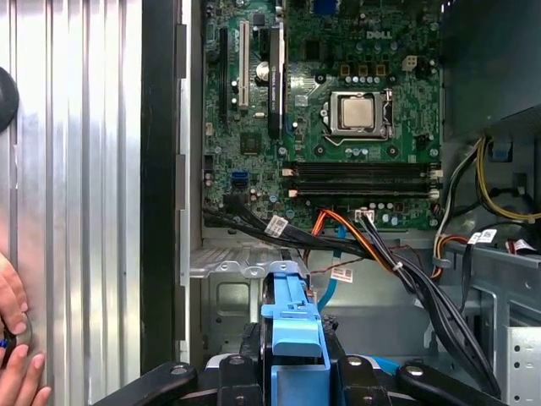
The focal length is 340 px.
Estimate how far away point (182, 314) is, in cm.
19.2
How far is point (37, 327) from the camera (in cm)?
36.1
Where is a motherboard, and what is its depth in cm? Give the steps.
Position in the image: (324, 88)
Endpoints: (204, 115), (439, 115)
Size in the image = 439 − 204 = 235 px
Real size ≈ 24.3 cm
Distance from the camera = focal length × real size ÷ size in the image = 340 × 24.3 ÷ 235 = 35.2 cm
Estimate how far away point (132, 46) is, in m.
0.359
